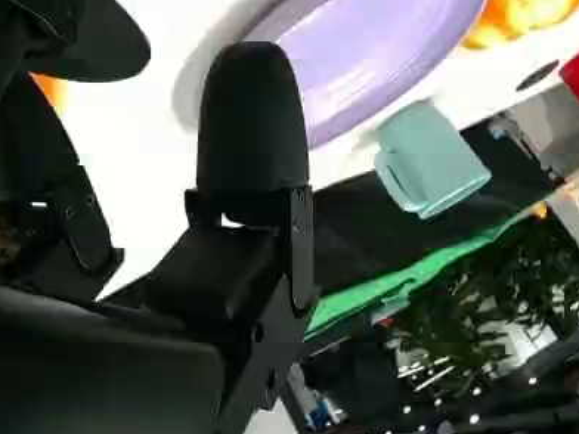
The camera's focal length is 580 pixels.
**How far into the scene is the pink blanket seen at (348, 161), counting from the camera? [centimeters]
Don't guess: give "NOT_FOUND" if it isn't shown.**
NOT_FOUND

